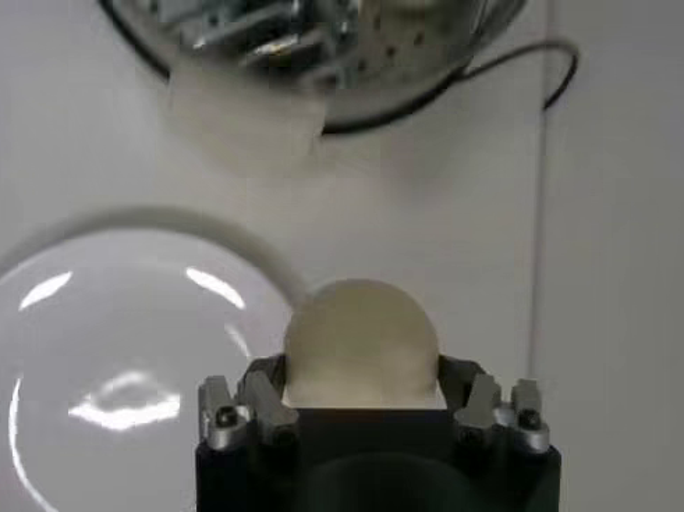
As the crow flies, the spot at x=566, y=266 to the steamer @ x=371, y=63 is 0.308 metres.
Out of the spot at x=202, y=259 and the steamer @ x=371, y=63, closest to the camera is the steamer @ x=371, y=63.
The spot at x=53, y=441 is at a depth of 0.390 metres.
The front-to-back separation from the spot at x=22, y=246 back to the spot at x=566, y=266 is 0.088 metres.
